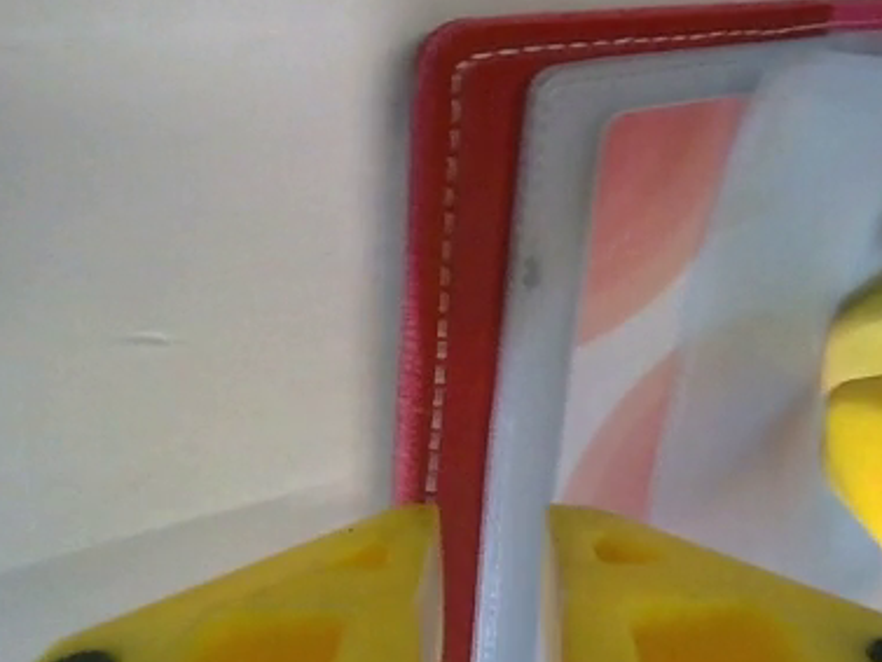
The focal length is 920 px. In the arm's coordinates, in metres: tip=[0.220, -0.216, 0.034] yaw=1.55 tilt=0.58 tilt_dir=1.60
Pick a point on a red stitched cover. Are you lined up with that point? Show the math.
Red stitched cover: at (478, 64)
Spot straight below the gripper: (407, 457)
Gap right in the image ≈ 0.010 m
Gap up in the image ≈ 0.046 m
Image right, in the arm's axes = (cos(yaw), sin(yaw)) = (cos(1.55), sin(1.55)) = (0.021, 1.000)
Image up, in the arm's axes = (-sin(yaw), cos(yaw)) = (-1.000, 0.021)
Move = gap right × image right + gap up × image up = 0.010 × (0.021, 1.000) + 0.046 × (-1.000, 0.021) = (-0.046, 0.011) m
Target = tip + move = (0.220, -0.216) + (-0.046, 0.011) = (0.174, -0.205) m
Length of the move = √((-0.046)² + 0.011²) = 0.047 m
Lined up (within 0.02 m)? 0.047 ≥ 0.02, so no
